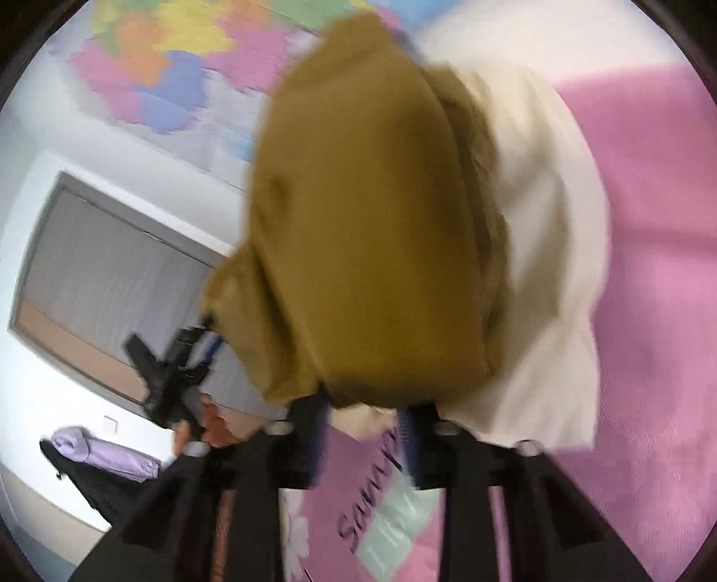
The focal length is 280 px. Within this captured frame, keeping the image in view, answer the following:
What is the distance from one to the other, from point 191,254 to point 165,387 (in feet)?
3.208

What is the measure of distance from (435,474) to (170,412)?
409 millimetres

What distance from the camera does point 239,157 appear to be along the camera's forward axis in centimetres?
34.0

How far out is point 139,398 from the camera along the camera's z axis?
38.57 inches

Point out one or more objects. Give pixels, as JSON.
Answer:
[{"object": "pink bed sheet", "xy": [663, 278]}]

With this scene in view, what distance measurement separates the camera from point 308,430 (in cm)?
8.2

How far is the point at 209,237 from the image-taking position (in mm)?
1079

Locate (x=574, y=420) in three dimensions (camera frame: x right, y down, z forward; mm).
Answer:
(119, 63, 107)

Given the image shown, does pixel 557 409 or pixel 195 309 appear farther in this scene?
pixel 195 309

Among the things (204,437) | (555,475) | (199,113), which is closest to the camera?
(555,475)

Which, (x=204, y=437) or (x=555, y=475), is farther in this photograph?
(x=204, y=437)

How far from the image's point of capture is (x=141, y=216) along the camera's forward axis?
922mm

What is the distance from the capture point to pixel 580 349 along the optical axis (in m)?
0.119

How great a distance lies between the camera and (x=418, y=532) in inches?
5.73

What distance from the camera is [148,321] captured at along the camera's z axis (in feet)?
3.264

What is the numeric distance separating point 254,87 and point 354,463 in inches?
15.05

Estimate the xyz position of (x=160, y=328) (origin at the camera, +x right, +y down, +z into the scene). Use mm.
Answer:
(-914, 109, 1027)
